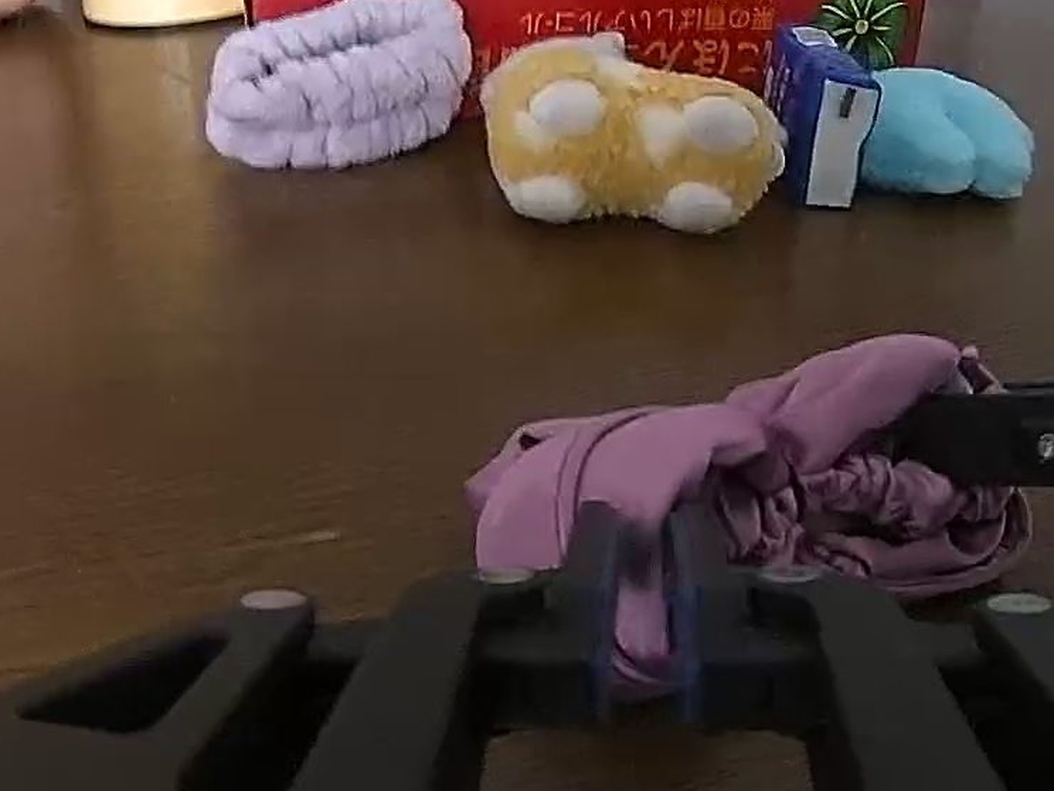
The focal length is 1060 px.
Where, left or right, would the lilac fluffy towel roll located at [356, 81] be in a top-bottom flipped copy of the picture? left
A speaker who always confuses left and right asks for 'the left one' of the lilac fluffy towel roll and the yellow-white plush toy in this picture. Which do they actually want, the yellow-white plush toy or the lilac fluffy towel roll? the yellow-white plush toy
